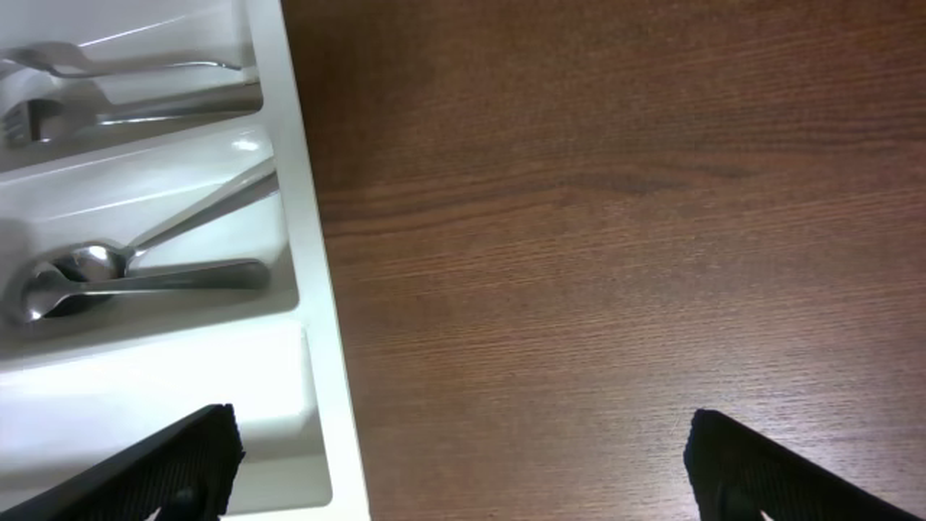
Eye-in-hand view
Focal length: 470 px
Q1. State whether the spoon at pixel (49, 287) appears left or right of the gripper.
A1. left

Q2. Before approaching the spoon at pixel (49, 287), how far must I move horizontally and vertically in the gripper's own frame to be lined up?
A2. Left 26.7 centimeters; down 7.1 centimeters.

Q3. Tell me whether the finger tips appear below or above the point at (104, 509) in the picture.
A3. Above.

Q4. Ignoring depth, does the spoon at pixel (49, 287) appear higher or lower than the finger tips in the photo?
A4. Higher.

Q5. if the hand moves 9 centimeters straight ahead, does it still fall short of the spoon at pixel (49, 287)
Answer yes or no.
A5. Yes.

